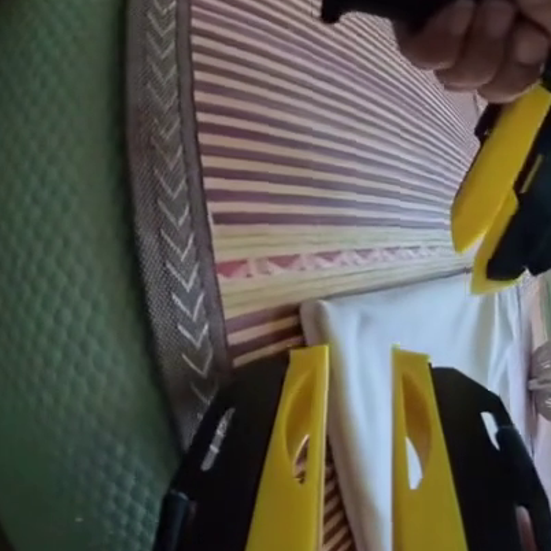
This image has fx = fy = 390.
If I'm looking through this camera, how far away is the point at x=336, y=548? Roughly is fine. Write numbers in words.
Twenty-five centimetres
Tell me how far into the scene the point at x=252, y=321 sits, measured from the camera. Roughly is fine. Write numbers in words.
Twenty-six centimetres
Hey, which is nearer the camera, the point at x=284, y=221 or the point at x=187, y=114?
The point at x=187, y=114
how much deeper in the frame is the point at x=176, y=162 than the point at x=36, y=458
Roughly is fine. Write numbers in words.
Six centimetres
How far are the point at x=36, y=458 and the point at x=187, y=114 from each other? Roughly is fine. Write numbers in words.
Twenty-two centimetres
